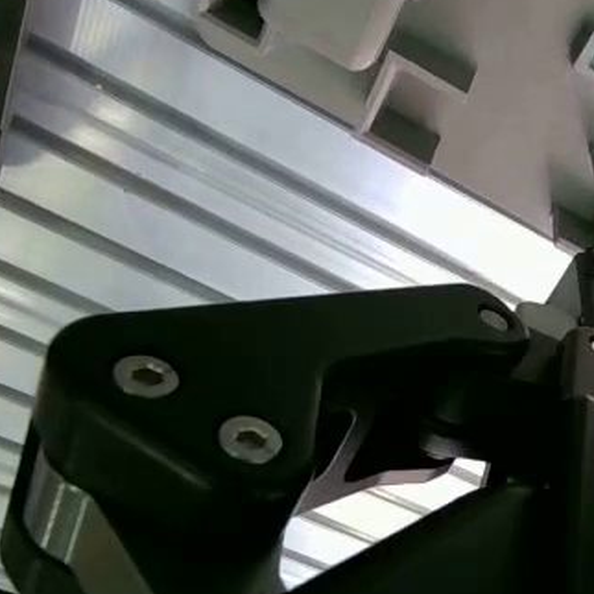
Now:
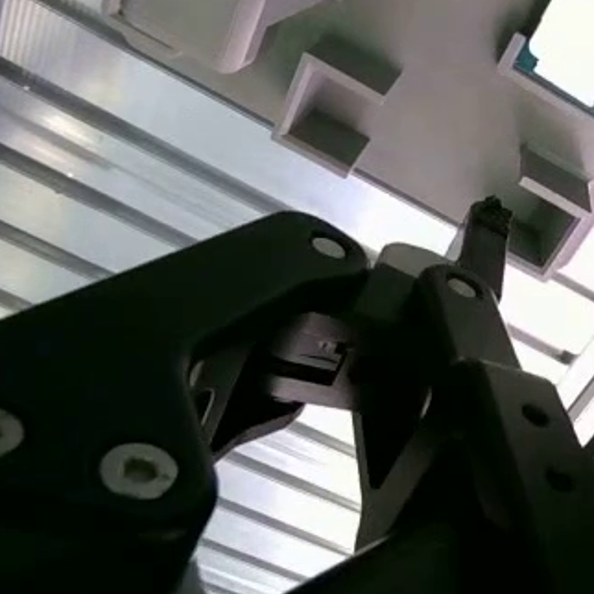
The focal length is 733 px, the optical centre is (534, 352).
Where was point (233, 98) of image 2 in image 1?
[302, 95]
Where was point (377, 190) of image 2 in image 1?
[442, 188]
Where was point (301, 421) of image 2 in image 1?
hidden
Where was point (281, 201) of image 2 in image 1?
[343, 198]
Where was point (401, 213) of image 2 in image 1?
[467, 210]
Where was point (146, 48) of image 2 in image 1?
[224, 47]
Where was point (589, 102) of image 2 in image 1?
out of view
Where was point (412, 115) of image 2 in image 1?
[484, 113]
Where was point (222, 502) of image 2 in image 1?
hidden
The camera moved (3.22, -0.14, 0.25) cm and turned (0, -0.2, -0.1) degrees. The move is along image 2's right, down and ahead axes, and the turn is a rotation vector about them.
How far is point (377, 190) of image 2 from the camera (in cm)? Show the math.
Match in image 1: (442, 188)
Lens distortion: small
Without the rotation = (442, 188) rotated by (0, 0.2, 0.1) degrees = (445, 188)
Disparity in x = 445 - 377 = 68 px
Pixels from centre = 445 - 534 = -89 px
Depth = (focal length · move right - pixels from centre · move ahead) / disparity = (733 · 3.22 - (-89) · 0.25) / 68 = (2360.26 - (-22.25)) / 68 = 2382.51 / 68 = 35.0 cm
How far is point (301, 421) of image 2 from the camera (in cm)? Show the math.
Match in image 1: hidden, so can't triangulate
Depth ≈ 41.4 cm
